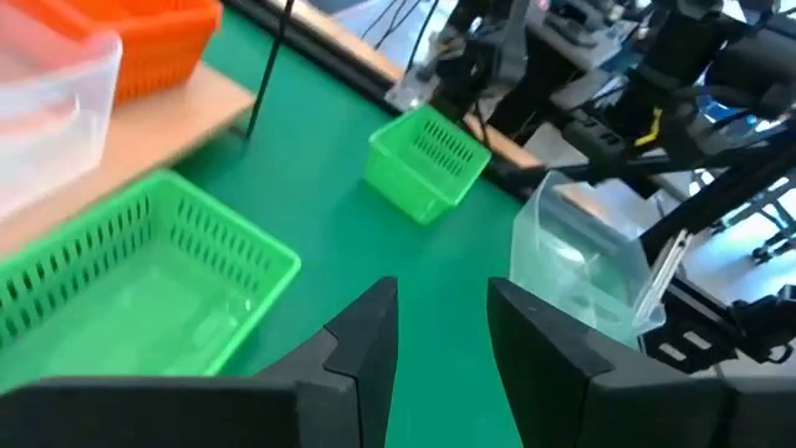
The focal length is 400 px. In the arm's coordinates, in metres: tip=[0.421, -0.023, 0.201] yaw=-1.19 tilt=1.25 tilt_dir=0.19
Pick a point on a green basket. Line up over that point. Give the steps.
Green basket: at (142, 290)
Going straight down, the gripper lands: below the image
Gap right in the image ≈ -0.101 m
Gap up in the image ≈ 0.101 m
Image right, in the arm's axes = (cos(yaw), sin(yaw)) = (cos(-1.19), sin(-1.19)) = (0.372, -0.928)
Image up, in the arm's axes = (-sin(yaw), cos(yaw)) = (0.928, 0.372)
Move = gap right * image right + gap up * image up = -0.101 * (0.372, -0.928) + 0.101 * (0.928, 0.372) = (0.056, 0.131) m
Goal = tip + move = (0.421, -0.023) + (0.056, 0.131) = (0.477, 0.108) m
Distance to move = sqrt(0.056^2 + 0.131^2) = 0.142 m
Lined up before the move (within 0.02 m)? 0.142 >= 0.02, so no
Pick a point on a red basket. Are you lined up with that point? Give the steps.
Red basket: at (164, 29)
Going straight down, the gripper lands: below the image
Gap right in the image ≈ -0.155 m
Gap up in the image ≈ 0.228 m
Image right, in the arm's axes = (cos(yaw), sin(yaw)) = (cos(-1.19), sin(-1.19)) = (0.372, -0.928)
Image up, in the arm's axes = (-sin(yaw), cos(yaw)) = (0.928, 0.372)
Move = gap right * image right + gap up * image up = -0.155 * (0.372, -0.928) + 0.228 * (0.928, 0.372) = (0.154, 0.229) m
Goal = tip + move = (0.421, -0.023) + (0.154, 0.229) = (0.575, 0.206) m
Distance to move = sqrt(0.154^2 + 0.229^2) = 0.276 m
Lined up (within 0.02 m)? 0.276 >= 0.02, so no
